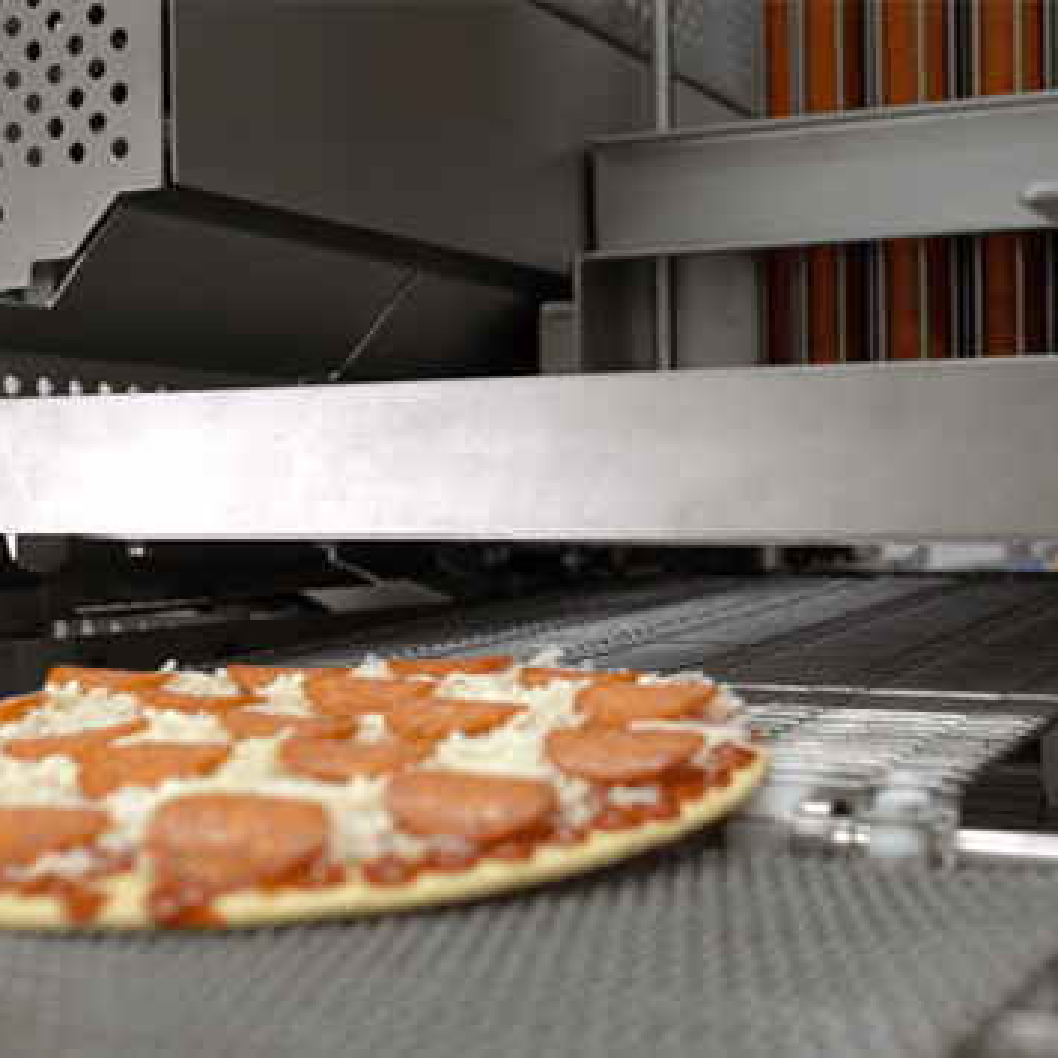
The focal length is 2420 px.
Based on the photo, the length of the pepperoni slice at pixel column 236, row 838 is estimated at 51 millimetres.
The real-world distance between the pizza crust at pixel column 254, row 901 and the partially visible pizza at pixel column 263, row 791 is approximately 74 millimetres.
The z-distance from the camera to the partially visible pizza at pixel column 263, row 791 is 715 millimetres.
